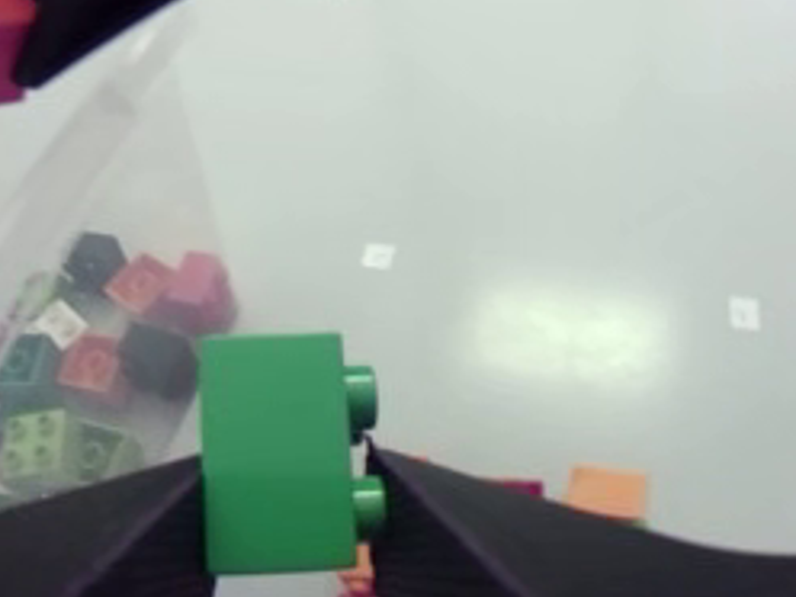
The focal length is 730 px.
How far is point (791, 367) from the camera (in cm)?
28.4
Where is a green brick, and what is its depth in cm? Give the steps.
Position in the image: (280, 447)
Edges: (285, 335), (296, 573)
Apparent size = √((296 - 285)² + (573 - 335)²) = 238 px
Physical size ≈ 3.0 cm
Distance from the camera = focal length × physical size / apparent size = 730 × 3.0 / 238 = 9.2 cm
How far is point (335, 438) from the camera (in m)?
0.088
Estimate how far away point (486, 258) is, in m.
0.369
